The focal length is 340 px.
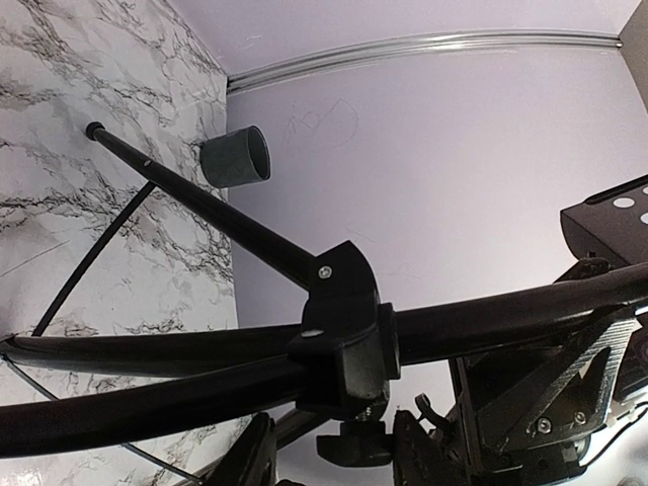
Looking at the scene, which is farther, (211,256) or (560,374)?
(211,256)

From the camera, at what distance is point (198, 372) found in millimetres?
112

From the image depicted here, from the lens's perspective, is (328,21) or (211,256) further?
(328,21)

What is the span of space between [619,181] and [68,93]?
889 mm

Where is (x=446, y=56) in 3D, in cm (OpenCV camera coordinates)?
(24.7, -41.4, 62.2)

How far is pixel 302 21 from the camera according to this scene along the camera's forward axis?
0.546 metres

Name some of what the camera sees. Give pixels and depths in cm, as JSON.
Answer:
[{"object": "hub", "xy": [344, 324], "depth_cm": 9.7}, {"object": "knob", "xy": [354, 441], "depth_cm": 9.1}]

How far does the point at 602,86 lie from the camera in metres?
0.544

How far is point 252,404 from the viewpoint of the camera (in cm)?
7.7

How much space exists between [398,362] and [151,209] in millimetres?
364

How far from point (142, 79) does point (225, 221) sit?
0.350m

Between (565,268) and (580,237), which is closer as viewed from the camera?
(580,237)

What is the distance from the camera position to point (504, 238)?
0.555m

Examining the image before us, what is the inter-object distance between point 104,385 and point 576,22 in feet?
3.375

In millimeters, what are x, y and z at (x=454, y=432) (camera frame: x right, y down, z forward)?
(73, 108, 174)

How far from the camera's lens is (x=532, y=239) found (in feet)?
1.787

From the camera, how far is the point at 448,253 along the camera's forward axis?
0.571 meters

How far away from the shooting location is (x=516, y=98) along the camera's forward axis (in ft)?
1.911
